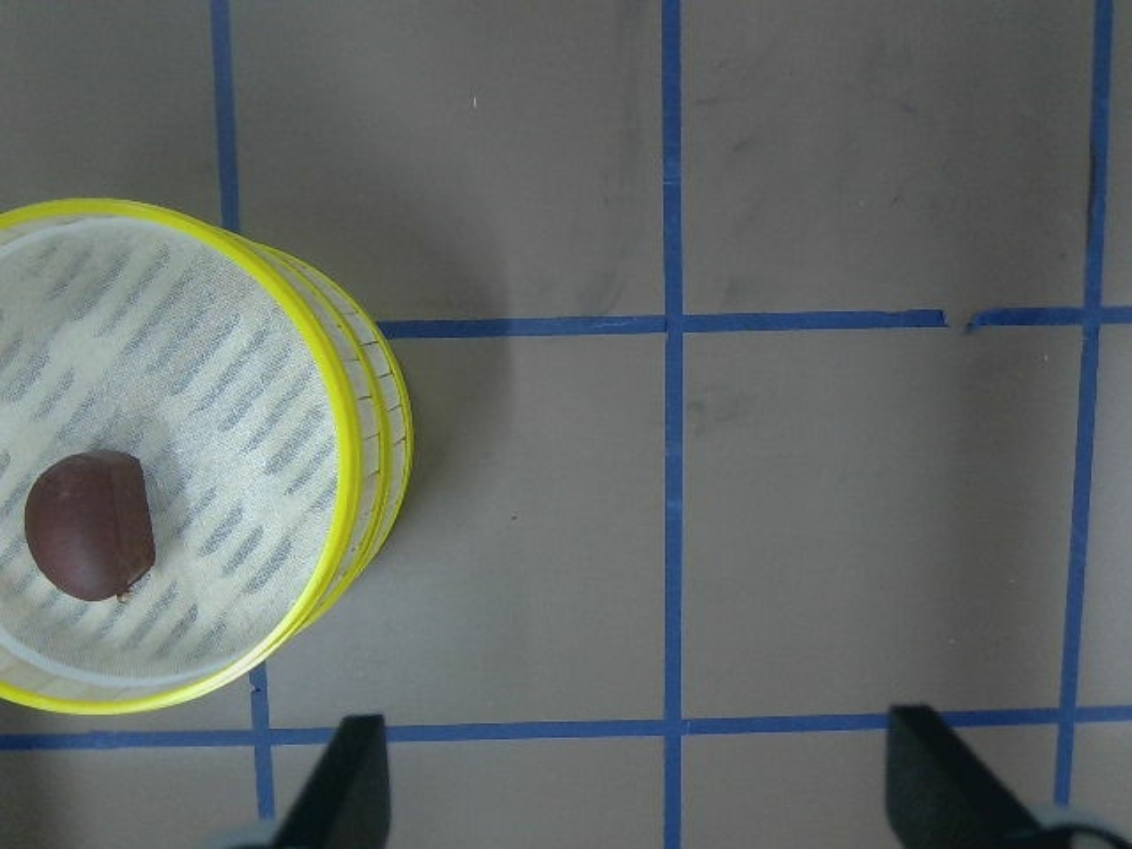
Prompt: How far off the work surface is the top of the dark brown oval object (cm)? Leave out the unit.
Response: 13.0

